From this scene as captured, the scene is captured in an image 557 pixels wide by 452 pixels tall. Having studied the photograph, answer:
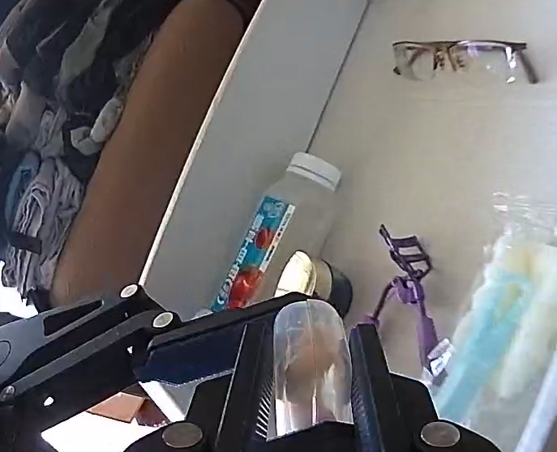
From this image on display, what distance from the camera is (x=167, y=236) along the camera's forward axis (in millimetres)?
361

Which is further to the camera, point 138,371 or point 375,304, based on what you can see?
point 375,304

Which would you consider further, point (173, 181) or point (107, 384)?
point (173, 181)

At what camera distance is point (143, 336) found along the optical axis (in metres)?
0.156

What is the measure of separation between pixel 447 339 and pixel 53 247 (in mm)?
856

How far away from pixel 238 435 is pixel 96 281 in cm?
87.2

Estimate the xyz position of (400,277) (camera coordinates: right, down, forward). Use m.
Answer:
(0.077, 0.033, 0.309)

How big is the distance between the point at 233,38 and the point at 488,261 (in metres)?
0.838

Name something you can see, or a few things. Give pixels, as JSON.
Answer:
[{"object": "clear earplug case", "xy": [307, 367]}]

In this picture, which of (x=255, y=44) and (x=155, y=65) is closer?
(x=255, y=44)

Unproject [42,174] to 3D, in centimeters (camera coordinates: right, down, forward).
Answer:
(-48.9, -10.3, 95.6)

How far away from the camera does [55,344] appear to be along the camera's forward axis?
0.160m

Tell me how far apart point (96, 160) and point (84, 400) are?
35.44 inches

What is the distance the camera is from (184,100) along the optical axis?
3.056 feet

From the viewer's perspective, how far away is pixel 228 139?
1.241 feet

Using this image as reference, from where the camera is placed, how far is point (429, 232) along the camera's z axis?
307mm

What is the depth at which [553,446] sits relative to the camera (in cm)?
13.9

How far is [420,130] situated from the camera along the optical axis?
0.341m
